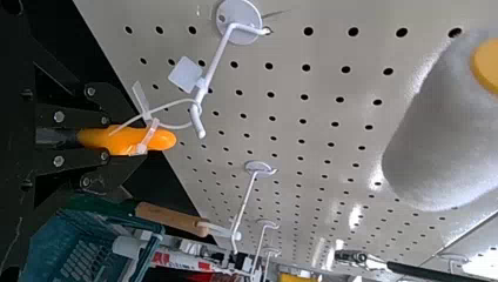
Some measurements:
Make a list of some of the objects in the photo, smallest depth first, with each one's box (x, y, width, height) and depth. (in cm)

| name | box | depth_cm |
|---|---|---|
| gray paint roller | [382, 31, 116, 181] | 8.9 |
| white metal pegboard hook | [168, 0, 104, 139] | 17.7 |
| wooden handled tool | [135, 202, 74, 35] | 29.1 |
| white metal pegboard hook | [230, 161, 47, 93] | 31.4 |
| white metal pegboard hook | [437, 253, 33, 21] | 38.3 |
| white metal pegboard hook | [250, 219, 30, 59] | 43.8 |
| teal plastic basket | [20, 209, 142, 73] | 52.9 |
| white metal pegboard hook | [263, 246, 18, 35] | 56.1 |

